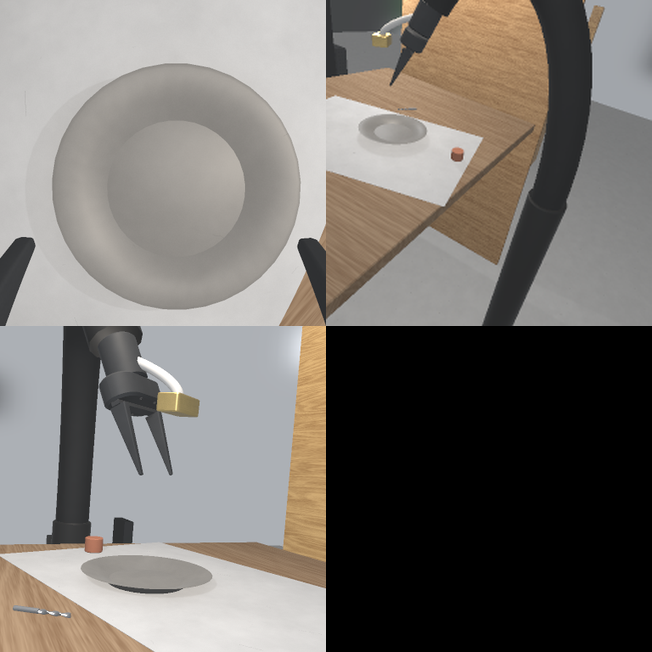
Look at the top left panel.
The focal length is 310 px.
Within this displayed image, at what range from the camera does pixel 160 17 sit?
0.217 m

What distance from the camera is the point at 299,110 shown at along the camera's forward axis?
0.215 meters

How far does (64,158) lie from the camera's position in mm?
210

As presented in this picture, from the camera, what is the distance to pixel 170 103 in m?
0.210

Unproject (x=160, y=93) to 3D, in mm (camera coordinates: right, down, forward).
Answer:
(-1, -48, 208)

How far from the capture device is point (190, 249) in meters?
0.220

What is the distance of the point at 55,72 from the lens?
22.3 centimetres

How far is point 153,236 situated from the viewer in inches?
8.69

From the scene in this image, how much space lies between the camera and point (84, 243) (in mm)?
213

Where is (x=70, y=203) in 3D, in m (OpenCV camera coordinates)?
(-0.066, 0.029, 0.213)

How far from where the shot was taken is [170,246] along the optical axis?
0.220 meters
